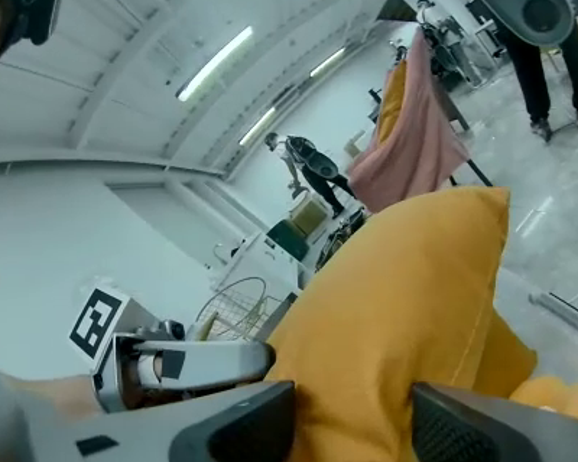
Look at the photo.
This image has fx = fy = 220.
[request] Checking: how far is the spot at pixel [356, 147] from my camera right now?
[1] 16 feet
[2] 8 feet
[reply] 1
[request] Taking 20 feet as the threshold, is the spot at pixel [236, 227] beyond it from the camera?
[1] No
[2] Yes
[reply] 1
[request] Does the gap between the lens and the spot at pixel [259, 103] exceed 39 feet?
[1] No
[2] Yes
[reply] 1
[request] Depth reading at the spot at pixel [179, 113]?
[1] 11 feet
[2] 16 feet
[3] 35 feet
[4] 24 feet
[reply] 1
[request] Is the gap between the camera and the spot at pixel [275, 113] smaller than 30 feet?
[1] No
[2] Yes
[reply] 2
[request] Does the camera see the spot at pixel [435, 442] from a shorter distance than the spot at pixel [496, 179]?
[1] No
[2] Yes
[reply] 2
